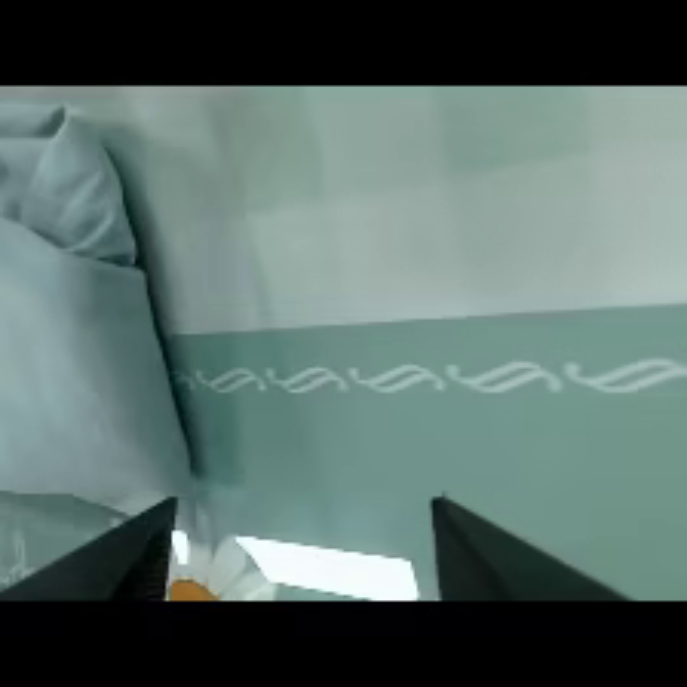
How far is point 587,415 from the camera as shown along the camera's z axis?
19.2 centimetres

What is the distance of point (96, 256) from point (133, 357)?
40mm

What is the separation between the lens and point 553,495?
20.5cm

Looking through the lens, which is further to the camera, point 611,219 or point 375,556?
point 375,556

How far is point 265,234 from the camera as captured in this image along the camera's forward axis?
0.238 meters

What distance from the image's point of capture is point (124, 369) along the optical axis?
266 mm

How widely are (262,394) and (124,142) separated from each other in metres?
0.106

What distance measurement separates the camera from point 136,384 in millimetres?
269

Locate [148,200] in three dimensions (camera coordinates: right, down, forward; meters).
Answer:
(-0.056, -0.068, 0.263)

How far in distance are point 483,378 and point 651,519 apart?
0.059 meters

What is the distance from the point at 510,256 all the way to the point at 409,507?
9.1 centimetres

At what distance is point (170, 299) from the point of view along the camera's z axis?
0.274 metres

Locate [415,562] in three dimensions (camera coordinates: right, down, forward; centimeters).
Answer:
(4.0, 6.2, 24.2)

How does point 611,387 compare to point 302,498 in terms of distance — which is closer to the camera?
point 611,387

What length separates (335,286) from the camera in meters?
0.228

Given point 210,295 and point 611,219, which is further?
point 210,295

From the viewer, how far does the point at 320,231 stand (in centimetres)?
22.6

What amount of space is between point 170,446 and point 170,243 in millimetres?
79

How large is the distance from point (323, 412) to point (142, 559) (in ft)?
0.330

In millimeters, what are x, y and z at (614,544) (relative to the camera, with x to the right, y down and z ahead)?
(89, 46, 199)

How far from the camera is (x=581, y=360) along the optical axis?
0.189 meters
